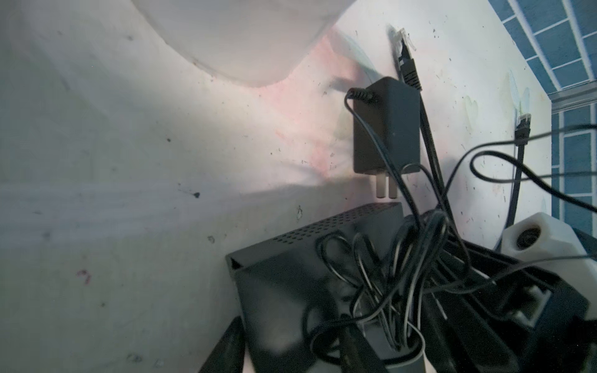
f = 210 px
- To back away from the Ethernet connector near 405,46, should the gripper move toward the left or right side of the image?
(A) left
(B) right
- A
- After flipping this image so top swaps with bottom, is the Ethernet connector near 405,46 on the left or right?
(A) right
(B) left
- A
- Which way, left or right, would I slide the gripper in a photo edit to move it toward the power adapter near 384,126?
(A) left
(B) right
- B
